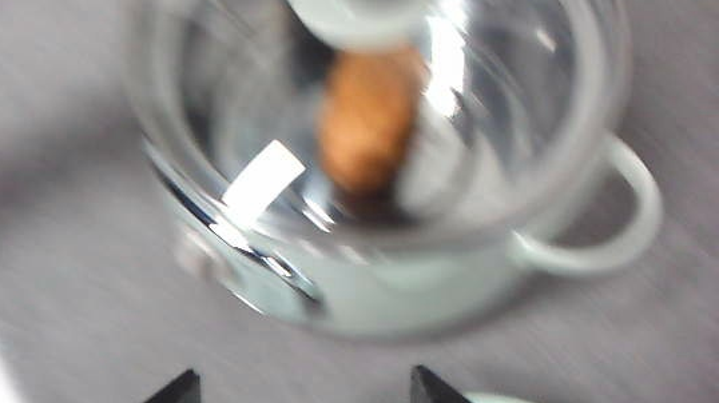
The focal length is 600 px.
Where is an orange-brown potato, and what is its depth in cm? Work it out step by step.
Location: (366, 119)
Opposite edges: (322, 110), (412, 126)
Apparent size = √((412 - 322)² + (126 - 110)²) = 91 px
True size ≈ 5.0 cm
Depth = focal length × true size / apparent size = 600 × 5.0 / 91 = 33.0 cm
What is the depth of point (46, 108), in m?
0.471
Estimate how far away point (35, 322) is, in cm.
40.2
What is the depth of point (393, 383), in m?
0.368
